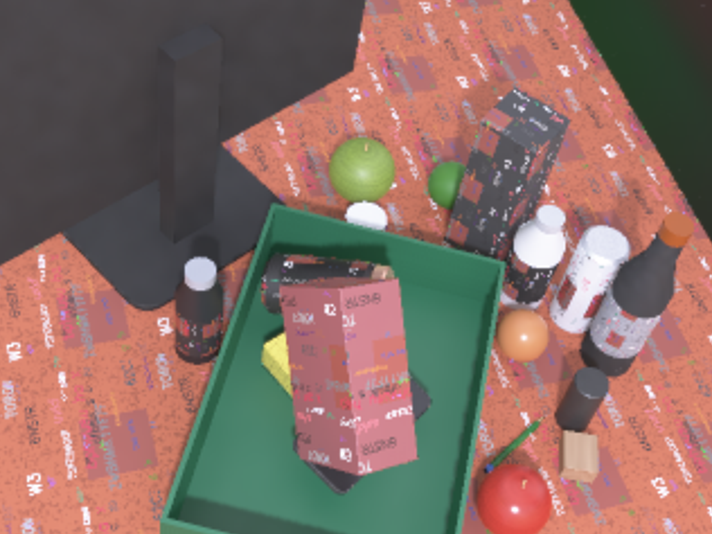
Q: Report the depth value at the bottle at 636,300. In millimeters, please. A rough figure will do.
A: 1113 mm
Q: Of the point at 417,3 and the cylinder at 582,399, which sits deeper in the scene?
A: The point at 417,3
Q: How far does the point at 194,161 sit from the box at 505,174? In millimeters, please. A rough figure will do.
A: 324 mm
Q: Identify the one closer to the camera: the box at 505,174 or the point at 422,127.
A: The box at 505,174
Q: Camera-to-point at 613,50 range? In millimeters, please. A rough figure will do.
A: 1681 mm
Q: I'd like the distance from the camera to the point at 226,408. In millimeters, please. A rough figure will do.
A: 1134 mm
Q: Estimate the distance from the camera to the point at 194,161. In millimeters, please. A rough figure will do.
A: 1161 mm
